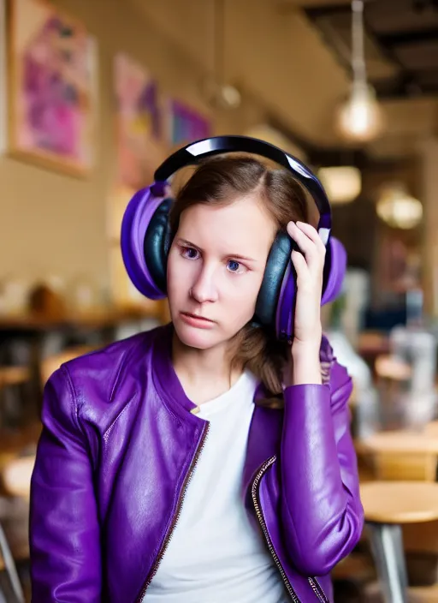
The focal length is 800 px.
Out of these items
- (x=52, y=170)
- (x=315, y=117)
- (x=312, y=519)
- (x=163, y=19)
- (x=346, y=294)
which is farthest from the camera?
(x=315, y=117)

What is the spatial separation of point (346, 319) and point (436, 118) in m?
10.1

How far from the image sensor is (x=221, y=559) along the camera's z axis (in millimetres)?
1135

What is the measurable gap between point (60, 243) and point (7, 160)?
96 cm

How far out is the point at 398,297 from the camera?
1534cm

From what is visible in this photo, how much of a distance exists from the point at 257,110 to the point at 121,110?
4236 millimetres

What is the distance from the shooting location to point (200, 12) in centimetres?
863

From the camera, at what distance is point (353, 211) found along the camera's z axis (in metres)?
15.1

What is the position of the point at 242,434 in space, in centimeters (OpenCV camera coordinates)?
(3, 20, 118)

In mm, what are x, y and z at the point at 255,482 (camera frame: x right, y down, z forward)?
(51, 252, 1112)

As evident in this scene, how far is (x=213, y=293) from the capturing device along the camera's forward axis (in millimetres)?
1104

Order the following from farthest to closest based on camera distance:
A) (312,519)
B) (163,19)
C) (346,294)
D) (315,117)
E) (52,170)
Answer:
(315,117)
(163,19)
(52,170)
(346,294)
(312,519)

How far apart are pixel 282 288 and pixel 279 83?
33.5ft

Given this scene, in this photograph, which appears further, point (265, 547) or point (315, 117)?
point (315, 117)

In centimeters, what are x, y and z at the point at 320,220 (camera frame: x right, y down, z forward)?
(15, -12, 118)

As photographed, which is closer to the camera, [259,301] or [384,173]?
[259,301]

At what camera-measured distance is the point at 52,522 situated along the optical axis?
1116mm

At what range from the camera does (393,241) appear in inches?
617

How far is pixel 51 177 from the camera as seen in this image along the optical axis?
6.15m

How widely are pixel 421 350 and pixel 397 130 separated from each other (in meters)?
10.3

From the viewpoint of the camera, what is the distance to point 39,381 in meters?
5.38

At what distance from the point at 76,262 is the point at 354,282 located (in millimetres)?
2582

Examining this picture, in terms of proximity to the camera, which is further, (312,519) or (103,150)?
(103,150)
